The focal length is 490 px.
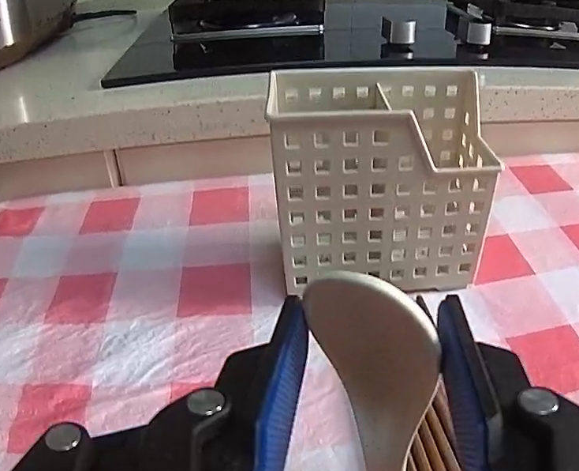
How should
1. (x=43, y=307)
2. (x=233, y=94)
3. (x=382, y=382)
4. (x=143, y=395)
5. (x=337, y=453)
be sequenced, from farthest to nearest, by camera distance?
1. (x=233, y=94)
2. (x=43, y=307)
3. (x=143, y=395)
4. (x=337, y=453)
5. (x=382, y=382)

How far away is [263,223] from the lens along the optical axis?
0.443 m

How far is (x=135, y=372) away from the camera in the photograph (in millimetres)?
312

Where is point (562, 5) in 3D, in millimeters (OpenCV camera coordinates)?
(420, -360, 617)

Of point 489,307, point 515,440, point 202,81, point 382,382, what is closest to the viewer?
point 515,440

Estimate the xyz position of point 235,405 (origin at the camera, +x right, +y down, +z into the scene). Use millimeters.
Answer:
(-10, 30, 84)

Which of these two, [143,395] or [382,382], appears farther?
[143,395]

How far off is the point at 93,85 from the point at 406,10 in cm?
54.0

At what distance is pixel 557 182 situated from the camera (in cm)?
47.1

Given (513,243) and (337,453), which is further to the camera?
(513,243)

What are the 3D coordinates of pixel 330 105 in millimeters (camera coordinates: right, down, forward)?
(28, -93, 343)

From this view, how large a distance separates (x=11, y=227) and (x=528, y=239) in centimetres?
50.8

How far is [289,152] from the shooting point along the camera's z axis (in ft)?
0.923

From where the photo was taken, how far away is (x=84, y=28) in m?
0.790

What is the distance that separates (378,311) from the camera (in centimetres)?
11.9

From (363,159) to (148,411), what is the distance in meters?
0.206

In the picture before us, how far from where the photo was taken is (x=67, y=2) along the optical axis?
2.381 ft

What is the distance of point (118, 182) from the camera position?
1.681ft

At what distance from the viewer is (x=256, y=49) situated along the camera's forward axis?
1.848 feet

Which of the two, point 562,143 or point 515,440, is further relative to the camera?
point 562,143

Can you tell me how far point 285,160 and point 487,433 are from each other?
0.230m

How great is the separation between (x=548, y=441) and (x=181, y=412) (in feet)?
0.197

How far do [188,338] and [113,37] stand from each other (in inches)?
22.40
